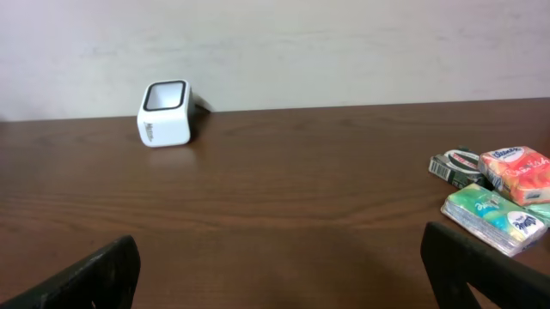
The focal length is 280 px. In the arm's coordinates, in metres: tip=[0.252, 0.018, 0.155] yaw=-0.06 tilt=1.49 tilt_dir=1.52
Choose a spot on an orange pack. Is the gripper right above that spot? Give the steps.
Orange pack: at (518, 172)
Going straight down, the gripper lands: below the image
Error right in the image ≈ 0.259 m
Error up in the image ≈ 0.187 m
Image right, in the arm's axes = (cos(yaw), sin(yaw)) = (cos(-0.06), sin(-0.06)) = (0.998, -0.060)
Image up, in the arm's axes = (-sin(yaw), cos(yaw)) = (0.060, 0.998)
Move = error right × image right + error up × image up = 0.259 × (0.998, -0.060) + 0.187 × (0.060, 0.998) = (0.270, 0.171) m
New position = tip + move = (0.252, 0.018) + (0.270, 0.171) = (0.522, 0.189) m
Distance to move = √(0.270² + 0.171²) = 0.320 m
Lined up (within 0.02 m)? 0.320 ≥ 0.02, so no
